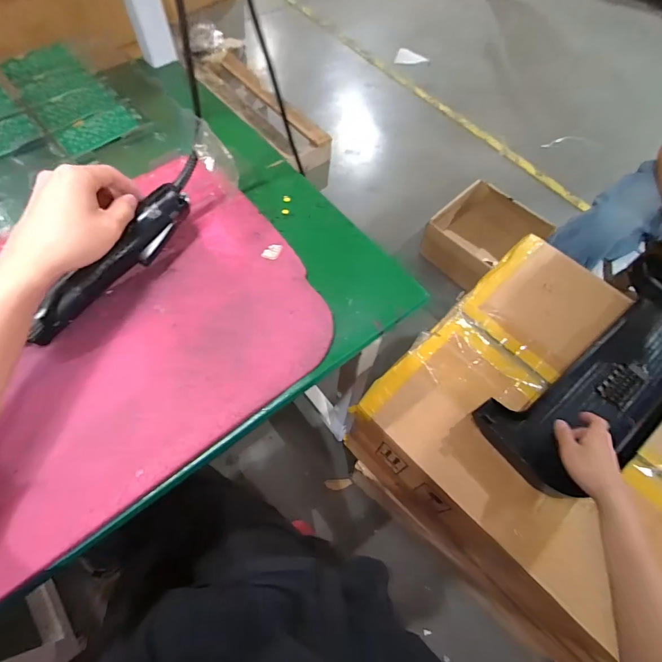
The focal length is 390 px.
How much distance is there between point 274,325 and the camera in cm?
38.8

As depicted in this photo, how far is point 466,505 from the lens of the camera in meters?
0.55

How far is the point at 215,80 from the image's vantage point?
1.64 metres

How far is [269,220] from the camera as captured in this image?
0.46 meters

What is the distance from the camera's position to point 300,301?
1.309 ft

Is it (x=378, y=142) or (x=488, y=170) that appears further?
(x=378, y=142)

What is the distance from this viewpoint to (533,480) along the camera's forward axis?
22.22 inches

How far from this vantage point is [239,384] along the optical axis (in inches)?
14.18

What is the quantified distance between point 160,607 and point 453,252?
44.91 inches

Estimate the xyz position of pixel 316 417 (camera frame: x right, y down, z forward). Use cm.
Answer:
(-4.2, 24.2, 108.9)

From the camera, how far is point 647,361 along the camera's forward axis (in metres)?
0.68

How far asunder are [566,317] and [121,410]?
72.1 cm

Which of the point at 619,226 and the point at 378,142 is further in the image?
the point at 378,142

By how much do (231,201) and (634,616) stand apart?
0.61m

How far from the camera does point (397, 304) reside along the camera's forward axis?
0.41 metres

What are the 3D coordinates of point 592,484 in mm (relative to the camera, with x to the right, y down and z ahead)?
(319, 187, 475)

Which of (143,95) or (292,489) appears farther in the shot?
(292,489)

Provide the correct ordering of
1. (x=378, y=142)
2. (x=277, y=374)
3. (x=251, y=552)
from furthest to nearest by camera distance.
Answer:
(x=378, y=142) → (x=251, y=552) → (x=277, y=374)

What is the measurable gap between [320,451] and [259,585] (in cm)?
68.1

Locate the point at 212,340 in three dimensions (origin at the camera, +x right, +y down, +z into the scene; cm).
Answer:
(-11.5, 1.0, 37.7)

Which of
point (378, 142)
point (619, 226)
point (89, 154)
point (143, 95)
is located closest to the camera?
point (89, 154)

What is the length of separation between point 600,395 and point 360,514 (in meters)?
0.68

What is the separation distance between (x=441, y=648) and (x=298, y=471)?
0.52 meters
